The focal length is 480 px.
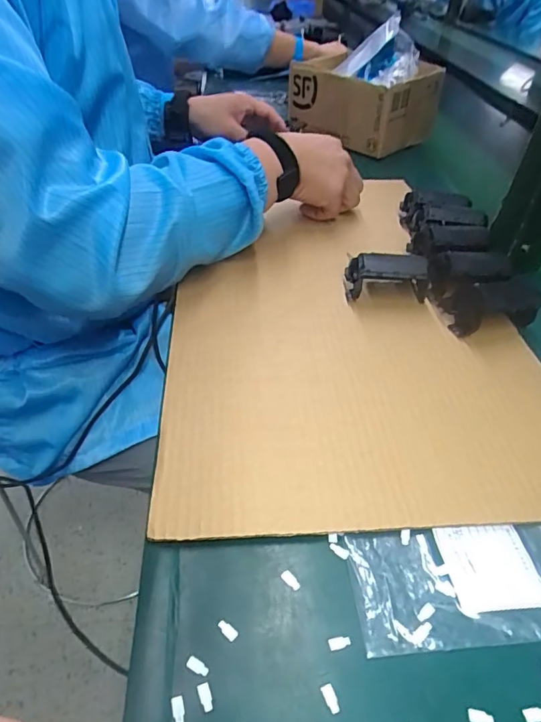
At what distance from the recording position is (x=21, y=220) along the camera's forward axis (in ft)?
1.051

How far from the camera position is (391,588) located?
0.845ft

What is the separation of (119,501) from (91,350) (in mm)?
638

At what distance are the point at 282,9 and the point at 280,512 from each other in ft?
5.149

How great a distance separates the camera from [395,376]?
0.376 meters

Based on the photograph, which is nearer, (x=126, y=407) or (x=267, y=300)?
(x=267, y=300)

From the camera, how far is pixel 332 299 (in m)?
0.440

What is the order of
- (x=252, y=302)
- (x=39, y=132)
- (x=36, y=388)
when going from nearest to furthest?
(x=39, y=132) < (x=252, y=302) < (x=36, y=388)

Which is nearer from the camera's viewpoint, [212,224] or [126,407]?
[212,224]

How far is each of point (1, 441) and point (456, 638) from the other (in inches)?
20.41

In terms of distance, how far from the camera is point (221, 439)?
0.320 metres

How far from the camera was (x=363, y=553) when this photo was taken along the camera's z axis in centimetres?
27.1

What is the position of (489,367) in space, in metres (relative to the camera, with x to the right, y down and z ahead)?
(0.181, 0.005, 0.394)

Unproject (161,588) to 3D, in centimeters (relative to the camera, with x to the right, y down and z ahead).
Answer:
(-5.7, 12.0, 25.1)

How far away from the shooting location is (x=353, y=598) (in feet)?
0.828

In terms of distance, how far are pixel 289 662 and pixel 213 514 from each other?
85 millimetres

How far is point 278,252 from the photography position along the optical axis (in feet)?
1.638

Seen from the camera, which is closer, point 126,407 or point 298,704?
point 298,704

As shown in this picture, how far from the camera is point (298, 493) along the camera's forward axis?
0.953 ft

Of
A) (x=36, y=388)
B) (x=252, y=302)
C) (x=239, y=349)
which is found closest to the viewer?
(x=239, y=349)

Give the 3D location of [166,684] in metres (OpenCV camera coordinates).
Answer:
(-0.048, 0.149, 0.220)

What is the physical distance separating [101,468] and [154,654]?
34.7 centimetres

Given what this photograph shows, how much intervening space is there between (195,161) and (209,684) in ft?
1.250
